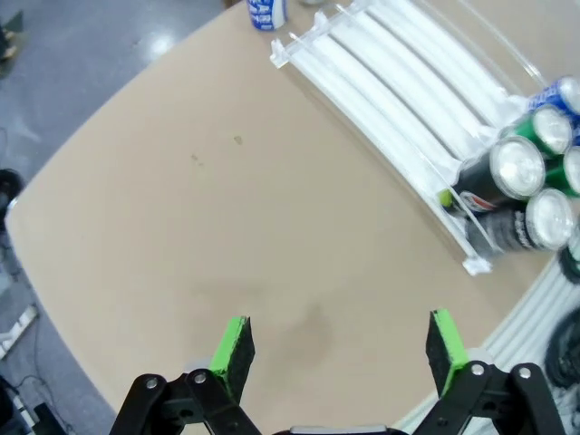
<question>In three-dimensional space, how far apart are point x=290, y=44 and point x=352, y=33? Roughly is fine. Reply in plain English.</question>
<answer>roughly 9 centimetres</answer>
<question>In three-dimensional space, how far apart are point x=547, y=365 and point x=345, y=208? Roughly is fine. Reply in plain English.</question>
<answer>roughly 56 centimetres</answer>
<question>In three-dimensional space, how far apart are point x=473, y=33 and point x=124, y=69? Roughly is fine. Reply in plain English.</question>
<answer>roughly 160 centimetres</answer>
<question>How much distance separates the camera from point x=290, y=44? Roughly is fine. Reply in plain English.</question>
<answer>It's roughly 38 centimetres from the lens.</answer>
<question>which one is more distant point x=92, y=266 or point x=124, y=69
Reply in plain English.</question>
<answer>Point x=124, y=69, it's more distant.</answer>
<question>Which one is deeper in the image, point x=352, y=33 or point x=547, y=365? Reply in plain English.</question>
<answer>Point x=547, y=365, I'd say.</answer>
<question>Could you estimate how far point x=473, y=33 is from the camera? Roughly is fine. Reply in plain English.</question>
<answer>Approximately 40 centimetres.</answer>
